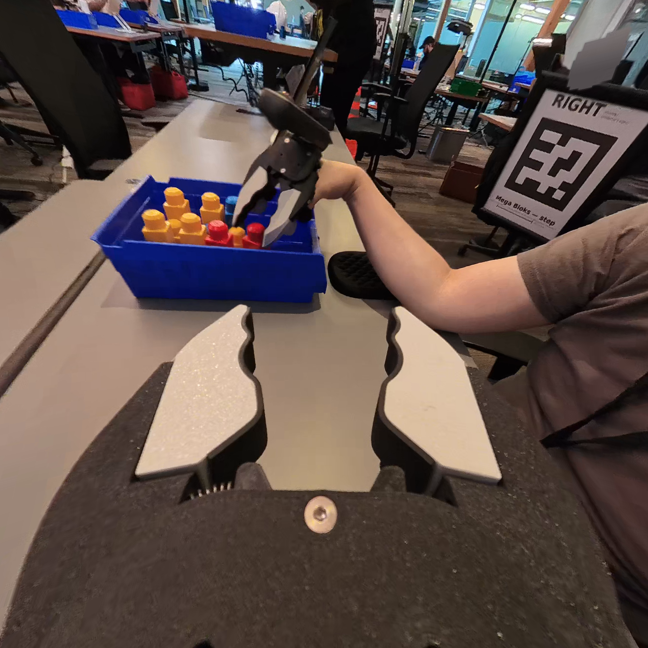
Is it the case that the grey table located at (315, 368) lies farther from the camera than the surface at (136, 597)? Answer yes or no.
yes
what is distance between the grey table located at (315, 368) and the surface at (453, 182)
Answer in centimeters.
around 321.4 centimeters
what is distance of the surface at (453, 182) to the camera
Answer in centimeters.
around 283.6 centimeters
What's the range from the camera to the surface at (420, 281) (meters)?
around 0.418 meters
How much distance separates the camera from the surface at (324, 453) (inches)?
around 11.5 inches
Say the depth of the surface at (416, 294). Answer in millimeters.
around 424 millimeters
